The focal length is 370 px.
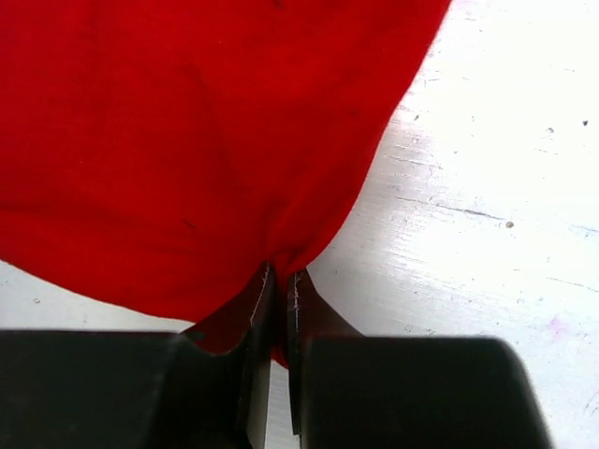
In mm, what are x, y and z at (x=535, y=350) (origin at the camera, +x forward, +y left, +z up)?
(144, -94, -48)

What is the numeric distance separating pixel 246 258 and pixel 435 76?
9.7cm

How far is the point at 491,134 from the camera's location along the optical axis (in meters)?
0.13

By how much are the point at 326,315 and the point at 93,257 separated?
0.12 meters

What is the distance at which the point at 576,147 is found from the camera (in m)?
0.12

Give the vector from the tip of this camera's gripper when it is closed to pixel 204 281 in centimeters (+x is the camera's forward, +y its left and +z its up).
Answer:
(0.5, 3.4, -0.5)

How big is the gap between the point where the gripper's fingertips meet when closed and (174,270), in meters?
0.05

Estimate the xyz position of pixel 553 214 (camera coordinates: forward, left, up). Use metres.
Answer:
(0.131, -0.092, 0.006)

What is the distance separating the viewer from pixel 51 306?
0.18 metres

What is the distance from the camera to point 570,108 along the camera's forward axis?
4.81 inches

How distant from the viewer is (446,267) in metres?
0.14

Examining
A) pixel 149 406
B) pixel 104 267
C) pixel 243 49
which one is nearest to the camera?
pixel 149 406

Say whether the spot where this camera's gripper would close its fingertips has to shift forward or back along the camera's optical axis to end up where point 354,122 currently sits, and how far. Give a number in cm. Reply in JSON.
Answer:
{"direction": "back", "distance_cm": 1.9}

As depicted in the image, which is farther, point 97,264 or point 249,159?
point 97,264

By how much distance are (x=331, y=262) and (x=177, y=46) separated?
0.10 meters

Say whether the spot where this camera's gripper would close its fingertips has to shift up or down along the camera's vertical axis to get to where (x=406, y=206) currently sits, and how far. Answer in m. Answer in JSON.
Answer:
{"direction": "up", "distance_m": 0.026}

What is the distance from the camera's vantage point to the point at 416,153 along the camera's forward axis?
13.4 centimetres

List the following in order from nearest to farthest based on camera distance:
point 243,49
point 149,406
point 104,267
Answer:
point 149,406
point 243,49
point 104,267

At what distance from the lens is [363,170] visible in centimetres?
13.7

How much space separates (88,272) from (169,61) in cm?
9.6

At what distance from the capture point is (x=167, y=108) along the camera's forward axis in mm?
139

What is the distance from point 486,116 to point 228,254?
10.9cm

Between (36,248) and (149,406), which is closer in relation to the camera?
(149,406)

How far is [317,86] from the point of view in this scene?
128 millimetres

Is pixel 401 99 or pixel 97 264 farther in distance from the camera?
pixel 97 264

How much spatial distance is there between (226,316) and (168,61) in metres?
0.10

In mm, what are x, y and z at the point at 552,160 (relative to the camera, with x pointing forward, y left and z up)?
(127, -88, 24)
